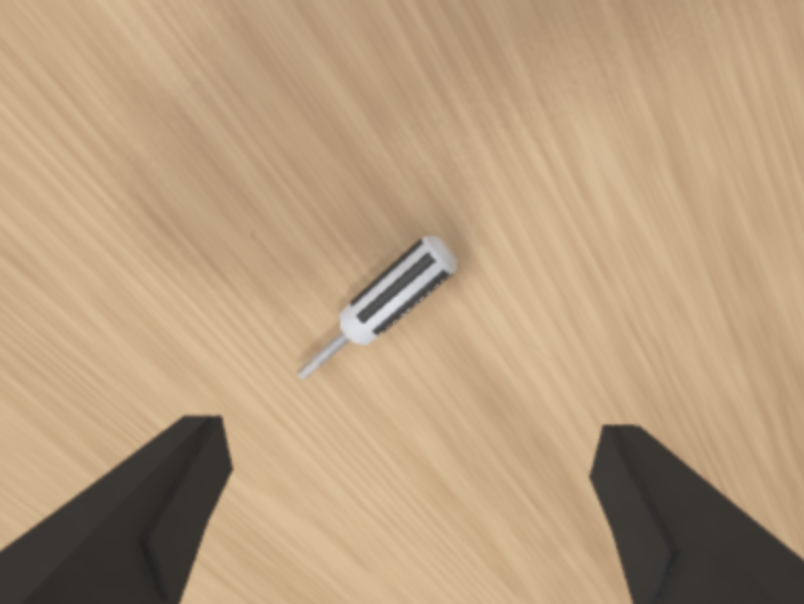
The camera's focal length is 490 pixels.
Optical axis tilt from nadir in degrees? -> approximately 21°
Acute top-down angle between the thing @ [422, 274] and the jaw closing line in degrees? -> approximately 43°
